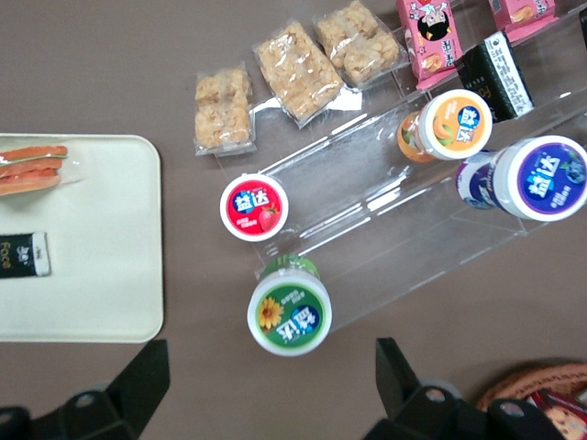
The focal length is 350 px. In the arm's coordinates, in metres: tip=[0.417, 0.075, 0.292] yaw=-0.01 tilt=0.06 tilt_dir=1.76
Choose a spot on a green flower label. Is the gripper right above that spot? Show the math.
Green flower label: at (290, 312)
Spot straight below the gripper: (284, 296)
Error right in the image ≈ 0.003 m
Error up in the image ≈ -0.010 m
Image right, in the arm's axes = (cos(yaw), sin(yaw)) = (cos(-0.01), sin(-0.01)) = (1.000, -0.010)
Image up, in the arm's axes = (-sin(yaw), cos(yaw)) = (0.010, 1.000)
Move = error right × image right + error up × image up = 0.003 × (1.000, -0.010) + (-0.010) × (0.010, 1.000) = (0.003, -0.010) m
New position = tip + move = (0.417, 0.075) + (0.003, -0.010) = (0.420, 0.065) m
Distance to move = √(0.003² + (-0.010)²) = 0.010 m
Lined up (within 0.02 m)? 0.010 < 0.02, so yes
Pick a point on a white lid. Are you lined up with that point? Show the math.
White lid: at (249, 225)
Spot straight below the gripper: (284, 296)
Error right in the image ≈ -0.030 m
Error up in the image ≈ 0.042 m
Image right, in the arm's axes = (cos(yaw), sin(yaw)) = (cos(-0.01), sin(-0.01)) = (1.000, -0.010)
Image up, in the arm's axes = (-sin(yaw), cos(yaw)) = (0.010, 1.000)
Move = error right × image right + error up × image up = -0.030 × (1.000, -0.010) + 0.042 × (0.010, 1.000) = (-0.030, 0.042) m
New position = tip + move = (0.417, 0.075) + (-0.030, 0.042) = (0.387, 0.117) m
Distance to move = √((-0.030)² + 0.042²) = 0.052 m
Lined up (within 0.02 m)? 0.052 ≥ 0.02, so no
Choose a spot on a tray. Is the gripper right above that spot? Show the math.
Tray: at (101, 295)
Spot straight below the gripper: (284, 296)
Error right in the image ≈ -0.253 m
Error up in the image ≈ -0.060 m
Image right, in the arm's axes = (cos(yaw), sin(yaw)) = (cos(-0.01), sin(-0.01)) = (1.000, -0.010)
Image up, in the arm's axes = (-sin(yaw), cos(yaw)) = (0.010, 1.000)
Move = error right × image right + error up × image up = -0.253 × (1.000, -0.010) + (-0.060) × (0.010, 1.000) = (-0.254, -0.057) m
New position = tip + move = (0.417, 0.075) + (-0.254, -0.057) = (0.163, 0.018) m
Distance to move = √((-0.254)² + (-0.057)²) = 0.260 m
Lined up (within 0.02 m)? 0.260 ≥ 0.02, so no
